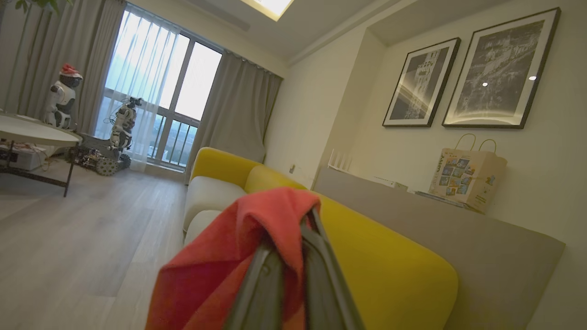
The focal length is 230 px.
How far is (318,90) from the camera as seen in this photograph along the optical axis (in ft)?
8.26

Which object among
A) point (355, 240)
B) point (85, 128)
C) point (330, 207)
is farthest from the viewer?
point (85, 128)

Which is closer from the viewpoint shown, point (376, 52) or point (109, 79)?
point (376, 52)

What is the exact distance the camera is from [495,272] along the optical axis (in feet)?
2.61

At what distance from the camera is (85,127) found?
2.81 metres

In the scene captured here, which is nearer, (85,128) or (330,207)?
(330,207)

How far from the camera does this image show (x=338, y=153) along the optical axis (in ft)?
6.75

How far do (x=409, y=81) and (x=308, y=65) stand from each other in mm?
1544

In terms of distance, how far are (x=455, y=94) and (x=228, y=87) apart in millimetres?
2907

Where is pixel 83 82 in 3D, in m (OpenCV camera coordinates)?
(-2.600, -1.024, 2.753)

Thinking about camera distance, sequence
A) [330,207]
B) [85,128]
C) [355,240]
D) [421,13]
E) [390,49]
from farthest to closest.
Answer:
[85,128]
[390,49]
[421,13]
[330,207]
[355,240]

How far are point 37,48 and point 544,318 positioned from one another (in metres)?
4.50

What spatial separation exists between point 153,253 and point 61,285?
0.50m

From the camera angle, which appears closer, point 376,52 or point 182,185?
point 376,52

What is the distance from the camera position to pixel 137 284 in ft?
3.77

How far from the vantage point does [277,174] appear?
7.136 feet

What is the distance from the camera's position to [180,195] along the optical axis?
2.71 meters

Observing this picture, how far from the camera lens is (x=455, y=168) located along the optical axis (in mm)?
1148

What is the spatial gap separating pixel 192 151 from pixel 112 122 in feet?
3.35

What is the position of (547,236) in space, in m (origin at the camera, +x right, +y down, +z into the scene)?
(0.840, 0.238, 0.717)

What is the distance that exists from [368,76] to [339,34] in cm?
68.4

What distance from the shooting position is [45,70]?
251.2 centimetres

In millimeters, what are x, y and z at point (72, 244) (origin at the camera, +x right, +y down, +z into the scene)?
(-1254, 458, 1258)
